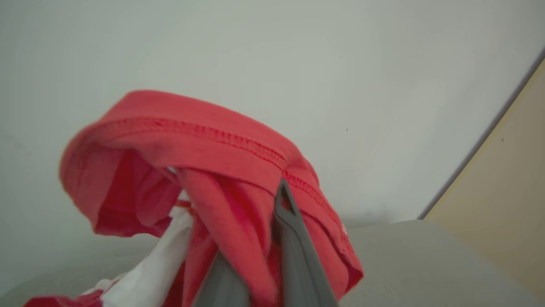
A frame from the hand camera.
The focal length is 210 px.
Query: From the camera's point of view, is the point at column 337, row 168 or the point at column 278, row 119 farther away?
Result: The point at column 337, row 168
Query: Would you say the point at column 218, row 71 is behind the point at column 263, row 102, depth-wise, from the camera's view?
Result: No
Query: Compute the depth of the point at column 40, row 129 in camera coordinates. Measure in metres.
Result: About 0.220 m
